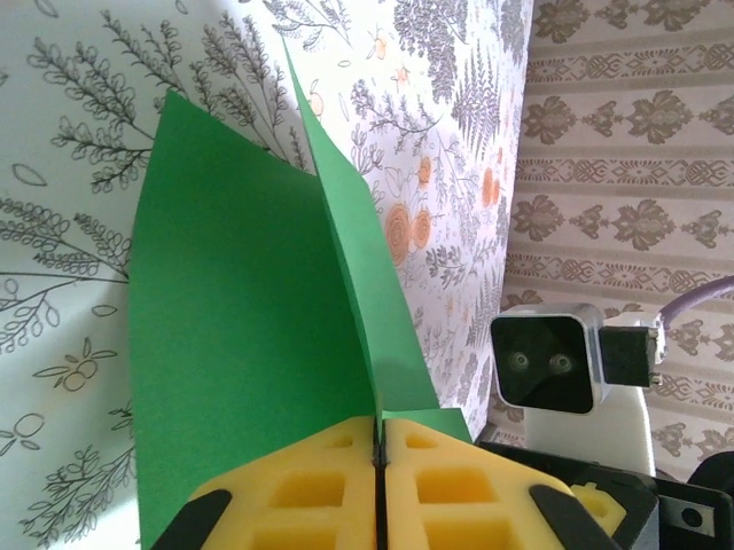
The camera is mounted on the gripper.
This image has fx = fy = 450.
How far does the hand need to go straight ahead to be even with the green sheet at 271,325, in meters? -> 0.062 meters
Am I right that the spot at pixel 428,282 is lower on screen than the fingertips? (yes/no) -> no
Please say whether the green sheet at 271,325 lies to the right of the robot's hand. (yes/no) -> no
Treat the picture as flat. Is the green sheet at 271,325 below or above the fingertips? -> above
